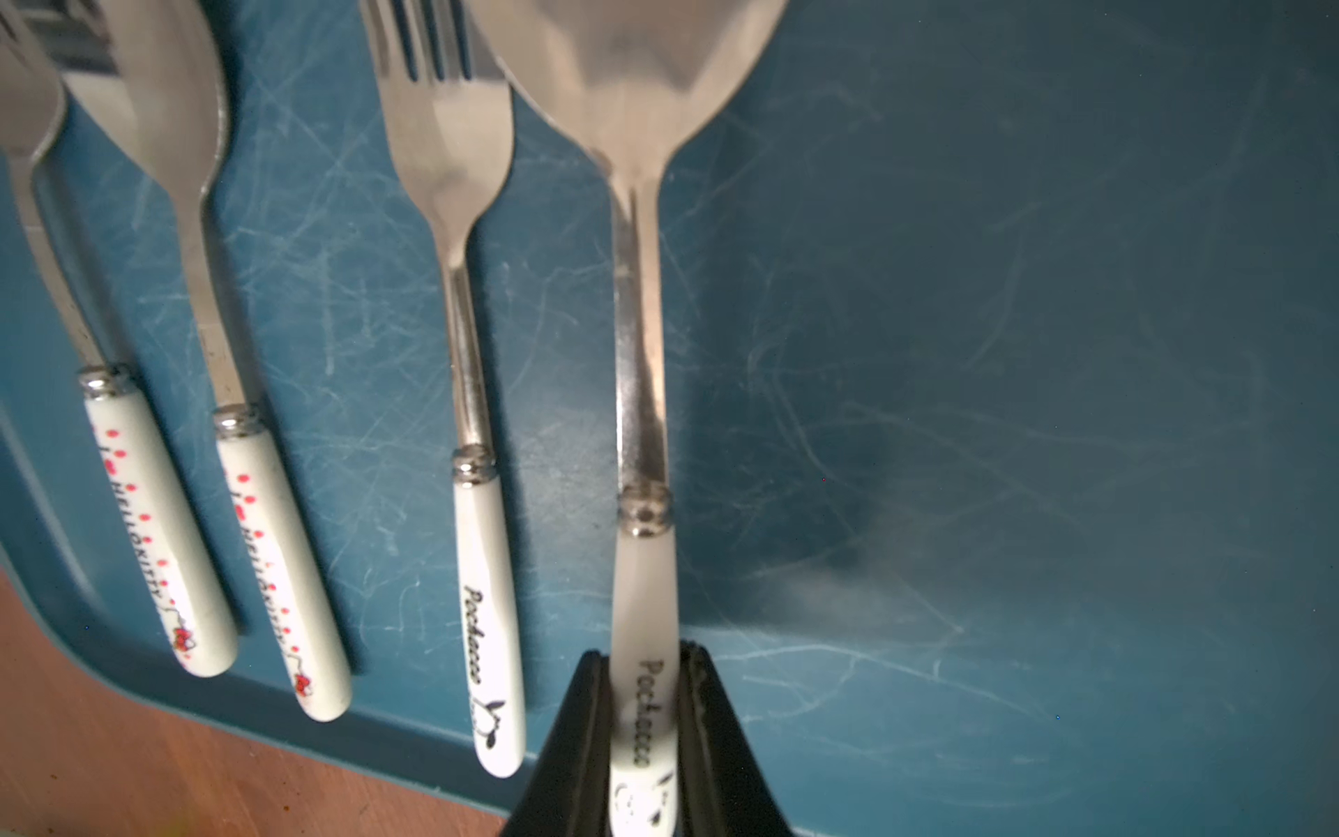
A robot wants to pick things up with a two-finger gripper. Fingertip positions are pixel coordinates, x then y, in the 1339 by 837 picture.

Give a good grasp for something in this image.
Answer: [[433, 608], [564, 630]]

